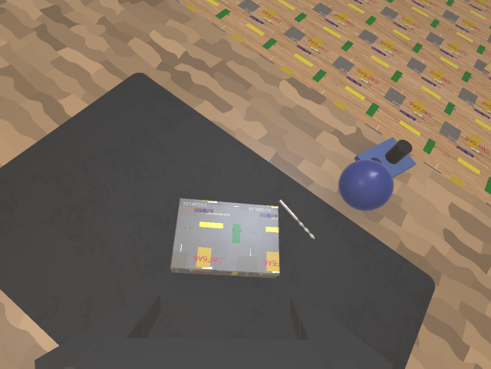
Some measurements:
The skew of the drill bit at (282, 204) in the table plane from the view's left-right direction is 50°.
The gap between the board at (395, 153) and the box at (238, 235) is 13.3 centimetres.
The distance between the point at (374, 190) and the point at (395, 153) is 8.7 centimetres.
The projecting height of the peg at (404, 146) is 2.6 centimetres.
